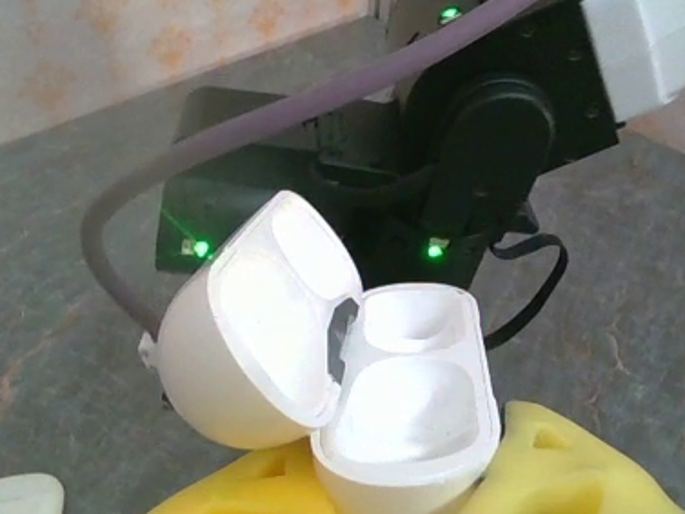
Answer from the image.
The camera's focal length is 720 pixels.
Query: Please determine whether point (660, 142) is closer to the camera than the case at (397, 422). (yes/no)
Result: no
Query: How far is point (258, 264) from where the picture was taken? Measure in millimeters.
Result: 87
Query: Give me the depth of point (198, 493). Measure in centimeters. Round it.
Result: 8
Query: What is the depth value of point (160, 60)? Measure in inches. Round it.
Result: 31
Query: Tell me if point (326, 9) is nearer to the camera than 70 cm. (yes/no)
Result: no
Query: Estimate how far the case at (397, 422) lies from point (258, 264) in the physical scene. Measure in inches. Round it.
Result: 1
